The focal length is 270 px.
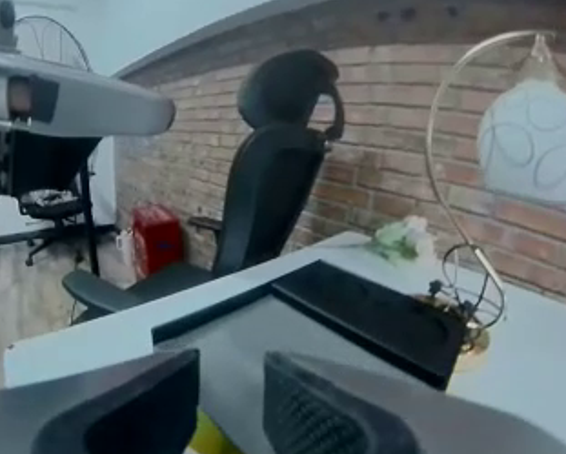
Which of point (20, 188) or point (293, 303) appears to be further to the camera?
point (293, 303)

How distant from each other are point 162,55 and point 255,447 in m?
1.666

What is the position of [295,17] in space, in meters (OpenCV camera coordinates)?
(0.067, -0.707, 0.803)

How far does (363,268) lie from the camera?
562 mm

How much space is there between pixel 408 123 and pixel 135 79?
182.1 cm

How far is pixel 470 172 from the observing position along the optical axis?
60.4 centimetres

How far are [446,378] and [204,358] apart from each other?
199 mm

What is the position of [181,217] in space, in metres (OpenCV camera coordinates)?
(-0.555, -0.048, 1.432)

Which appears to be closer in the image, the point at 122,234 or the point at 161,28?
the point at 161,28

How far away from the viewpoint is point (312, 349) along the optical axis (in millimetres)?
240

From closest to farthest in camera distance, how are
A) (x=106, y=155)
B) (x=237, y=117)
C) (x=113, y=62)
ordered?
(x=237, y=117)
(x=113, y=62)
(x=106, y=155)

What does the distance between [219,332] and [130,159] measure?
2.015 meters

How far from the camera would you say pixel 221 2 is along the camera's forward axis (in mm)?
816

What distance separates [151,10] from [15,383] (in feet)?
5.568

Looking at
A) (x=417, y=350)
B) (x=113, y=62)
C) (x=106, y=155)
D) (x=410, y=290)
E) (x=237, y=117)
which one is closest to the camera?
(x=417, y=350)

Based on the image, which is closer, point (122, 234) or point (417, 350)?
point (417, 350)

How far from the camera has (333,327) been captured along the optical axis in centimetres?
26.3

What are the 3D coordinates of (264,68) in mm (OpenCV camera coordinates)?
(-24, -271, 430)

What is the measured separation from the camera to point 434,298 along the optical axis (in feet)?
1.365

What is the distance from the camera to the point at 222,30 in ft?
3.092

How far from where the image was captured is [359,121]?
757 mm

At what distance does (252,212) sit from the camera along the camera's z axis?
1.408ft

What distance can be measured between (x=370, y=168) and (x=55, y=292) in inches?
70.56
